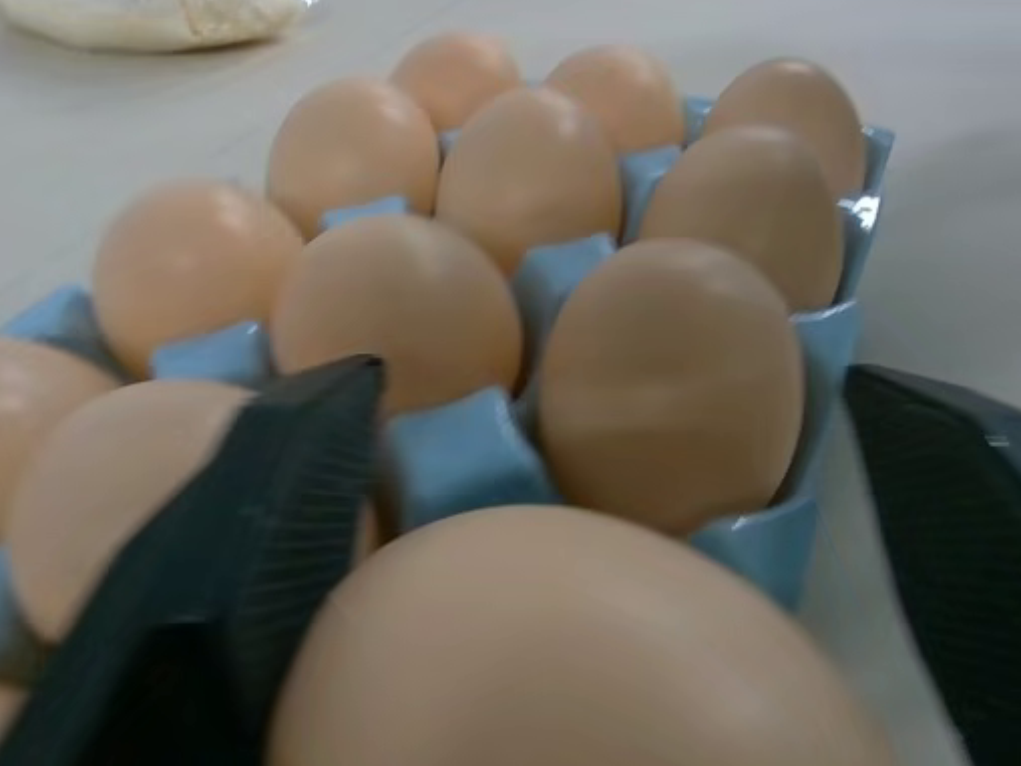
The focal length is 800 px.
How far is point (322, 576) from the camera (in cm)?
7.5
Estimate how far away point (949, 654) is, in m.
0.077
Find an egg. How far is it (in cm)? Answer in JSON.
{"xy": [792, 93], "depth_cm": 17.6}
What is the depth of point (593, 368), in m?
0.112
